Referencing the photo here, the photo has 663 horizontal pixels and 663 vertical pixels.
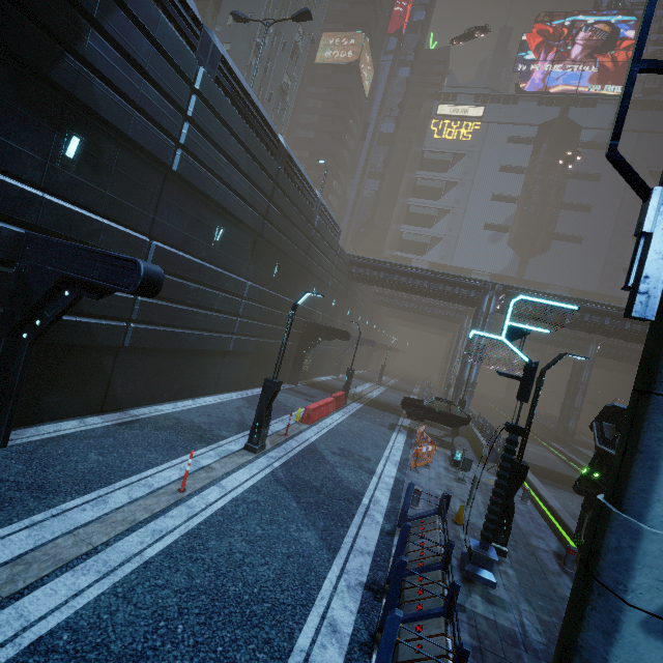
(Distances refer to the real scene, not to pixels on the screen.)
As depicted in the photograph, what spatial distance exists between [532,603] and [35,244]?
13.6 meters

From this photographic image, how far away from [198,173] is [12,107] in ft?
17.4

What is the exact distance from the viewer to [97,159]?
8.84m

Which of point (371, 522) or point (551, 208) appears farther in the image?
point (551, 208)

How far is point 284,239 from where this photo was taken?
18891 millimetres

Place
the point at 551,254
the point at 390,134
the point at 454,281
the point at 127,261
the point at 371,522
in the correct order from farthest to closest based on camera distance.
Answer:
the point at 390,134
the point at 551,254
the point at 454,281
the point at 371,522
the point at 127,261

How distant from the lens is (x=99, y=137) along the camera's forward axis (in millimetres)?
8758

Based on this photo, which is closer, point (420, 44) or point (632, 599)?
point (632, 599)

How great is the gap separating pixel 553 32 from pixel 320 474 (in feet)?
311

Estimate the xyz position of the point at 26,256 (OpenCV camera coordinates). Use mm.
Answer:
(-6924, -1705, 7523)

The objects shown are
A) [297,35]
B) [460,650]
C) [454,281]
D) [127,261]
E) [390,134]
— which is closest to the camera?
[460,650]

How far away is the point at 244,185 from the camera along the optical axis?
569 inches

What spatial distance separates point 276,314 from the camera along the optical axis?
66.4 feet

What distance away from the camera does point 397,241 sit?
2916 inches

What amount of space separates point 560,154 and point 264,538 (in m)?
93.4

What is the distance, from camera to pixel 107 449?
8797mm

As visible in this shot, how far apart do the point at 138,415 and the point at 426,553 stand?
9.95 meters

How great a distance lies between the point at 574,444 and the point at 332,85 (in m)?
66.1

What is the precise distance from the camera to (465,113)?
68.8 meters

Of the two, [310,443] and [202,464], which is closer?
[202,464]

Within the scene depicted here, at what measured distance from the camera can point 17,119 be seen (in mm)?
7141

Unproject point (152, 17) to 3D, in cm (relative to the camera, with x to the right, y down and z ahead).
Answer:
(-487, -857, 903)

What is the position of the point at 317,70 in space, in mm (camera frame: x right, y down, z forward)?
(-2559, -47672, 60656)
